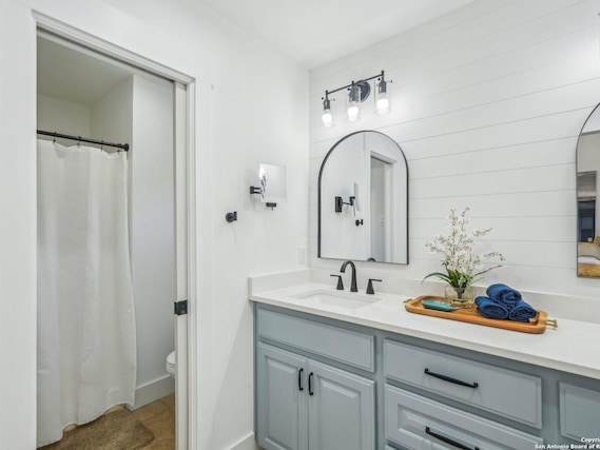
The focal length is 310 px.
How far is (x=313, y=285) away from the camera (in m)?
2.18

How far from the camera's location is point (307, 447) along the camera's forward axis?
1.58 meters

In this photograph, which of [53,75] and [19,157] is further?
[53,75]

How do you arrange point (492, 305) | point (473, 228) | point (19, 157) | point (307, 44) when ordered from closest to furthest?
point (19, 157) < point (492, 305) < point (473, 228) < point (307, 44)

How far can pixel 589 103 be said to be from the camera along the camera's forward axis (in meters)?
1.40

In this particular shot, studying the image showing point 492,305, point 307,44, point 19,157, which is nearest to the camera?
point 19,157

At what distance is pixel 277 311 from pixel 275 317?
40 millimetres

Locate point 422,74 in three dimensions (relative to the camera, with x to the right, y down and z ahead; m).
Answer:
(0.71, -0.88, 1.83)

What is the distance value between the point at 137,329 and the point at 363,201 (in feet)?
5.84

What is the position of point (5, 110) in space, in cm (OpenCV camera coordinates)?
(-96, -37, 97)

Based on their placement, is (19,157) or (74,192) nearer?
(19,157)

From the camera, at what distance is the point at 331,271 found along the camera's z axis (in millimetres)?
2194

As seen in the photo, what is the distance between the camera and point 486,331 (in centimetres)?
125

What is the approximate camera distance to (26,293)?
1023mm

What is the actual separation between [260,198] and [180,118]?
0.61 metres

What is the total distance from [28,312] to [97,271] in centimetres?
90

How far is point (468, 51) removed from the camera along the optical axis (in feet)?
5.54

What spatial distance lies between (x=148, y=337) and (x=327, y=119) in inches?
77.6

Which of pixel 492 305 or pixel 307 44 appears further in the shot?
pixel 307 44

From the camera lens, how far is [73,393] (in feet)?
5.95

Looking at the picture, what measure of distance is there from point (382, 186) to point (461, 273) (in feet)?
2.29

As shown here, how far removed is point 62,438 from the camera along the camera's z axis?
1.75 metres

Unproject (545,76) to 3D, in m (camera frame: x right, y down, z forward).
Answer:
(1.14, -0.69, 1.49)
